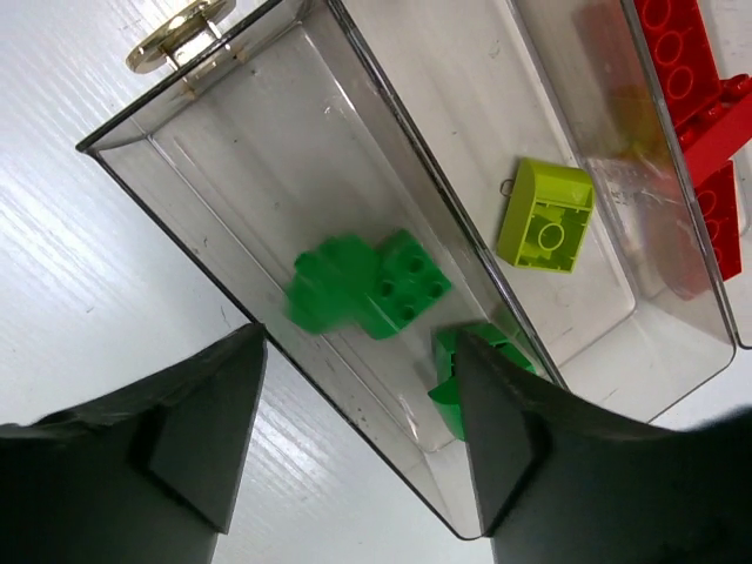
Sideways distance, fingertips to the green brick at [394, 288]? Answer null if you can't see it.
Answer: Right by 14 mm
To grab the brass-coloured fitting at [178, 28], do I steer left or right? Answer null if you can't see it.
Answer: Left
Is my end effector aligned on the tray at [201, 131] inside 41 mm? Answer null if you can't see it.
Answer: No
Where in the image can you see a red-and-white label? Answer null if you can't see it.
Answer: null
